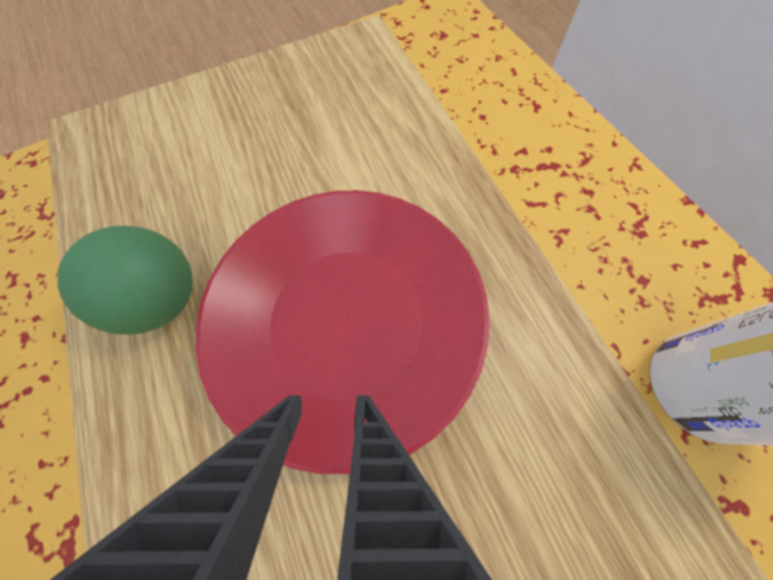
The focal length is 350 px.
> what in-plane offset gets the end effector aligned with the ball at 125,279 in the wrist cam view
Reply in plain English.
The horizontal and vertical correction to target the ball at 125,279 is 12.4 cm to the left and 2.5 cm up.
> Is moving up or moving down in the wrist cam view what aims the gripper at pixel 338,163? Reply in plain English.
To point right at pixel 338,163, the image-frame shift for the gripper is up.
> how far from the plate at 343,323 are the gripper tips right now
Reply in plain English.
The separation between the fingertips and the plate at 343,323 measures 12.3 cm.
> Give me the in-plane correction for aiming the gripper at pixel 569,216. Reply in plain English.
The end effector points straight at pixel 569,216 after shifting 16.4 cm to the right and 5.6 cm up.
